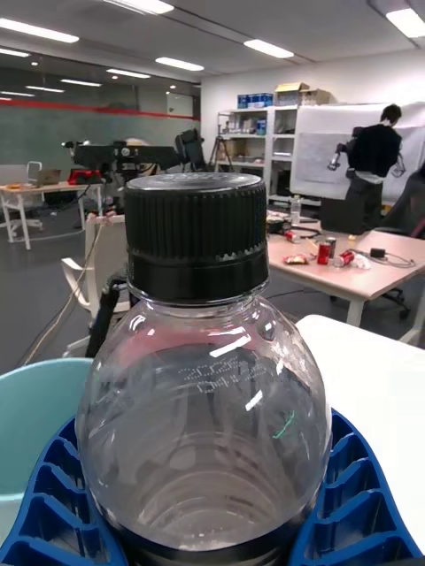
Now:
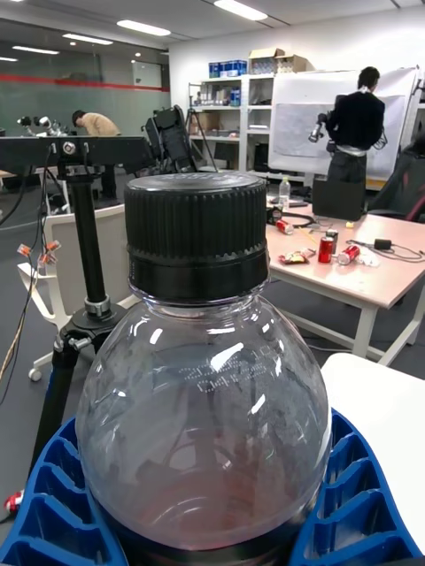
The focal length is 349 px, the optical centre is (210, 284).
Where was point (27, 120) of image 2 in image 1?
[71, 144]
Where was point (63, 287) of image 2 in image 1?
[98, 278]
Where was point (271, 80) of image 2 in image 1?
[295, 111]
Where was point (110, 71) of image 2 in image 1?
[146, 101]
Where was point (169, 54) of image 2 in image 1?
[201, 87]
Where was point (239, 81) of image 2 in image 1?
[265, 112]
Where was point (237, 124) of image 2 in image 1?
[262, 151]
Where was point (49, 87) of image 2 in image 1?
[90, 115]
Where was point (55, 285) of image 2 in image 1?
[92, 276]
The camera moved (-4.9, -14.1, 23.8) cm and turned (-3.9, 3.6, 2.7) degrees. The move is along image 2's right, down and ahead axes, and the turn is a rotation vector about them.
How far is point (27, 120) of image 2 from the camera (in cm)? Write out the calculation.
Match in image 1: (71, 144)
Lens distortion: small
Without the rotation = (71, 144) rotated by (3.9, -3.6, -2.7) degrees = (33, 119)
Shift in x = 33 − 27 = 6 px, too small to triangulate
Depth ≈ 487.2 cm
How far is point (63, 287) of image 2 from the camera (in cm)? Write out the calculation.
Match in image 1: (98, 278)
Lens distortion: small
Without the rotation = (98, 278) rotated by (3.9, -3.6, -2.7) degrees = (72, 260)
Shift in y = 260 − 287 = -27 px
Pixels from centre = 260 − 284 = -24 px
Depth = (focal length × move down − pixels from centre × move ahead) / shift = (349 × (-14.1) − (-24) × 23.8) / (-27) = (-4920.9 − (-571.2)) / (-27) = -4349.7 / (-27) = 161.1 cm
